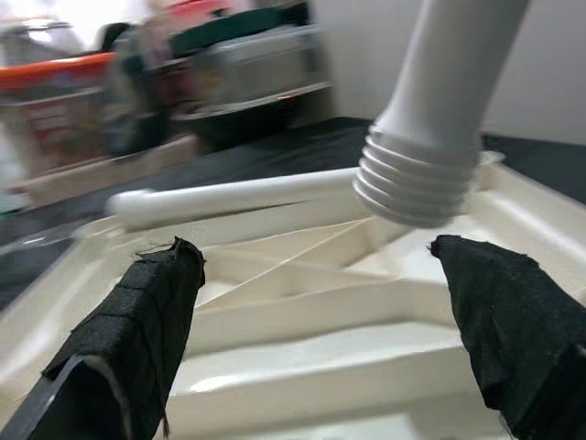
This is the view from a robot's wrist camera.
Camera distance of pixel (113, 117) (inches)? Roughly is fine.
39 inches
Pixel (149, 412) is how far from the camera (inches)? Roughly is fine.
3 inches
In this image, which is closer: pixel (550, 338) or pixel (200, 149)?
pixel (550, 338)
